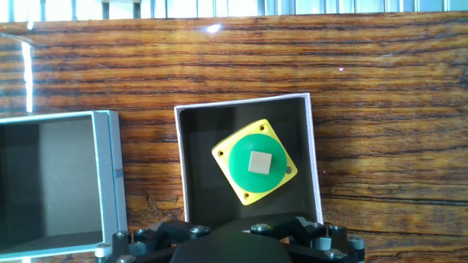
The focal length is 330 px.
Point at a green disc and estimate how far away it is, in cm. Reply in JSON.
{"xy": [256, 183], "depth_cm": 31.6}
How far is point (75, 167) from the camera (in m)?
0.407
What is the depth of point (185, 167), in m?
0.382
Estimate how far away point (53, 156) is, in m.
0.406
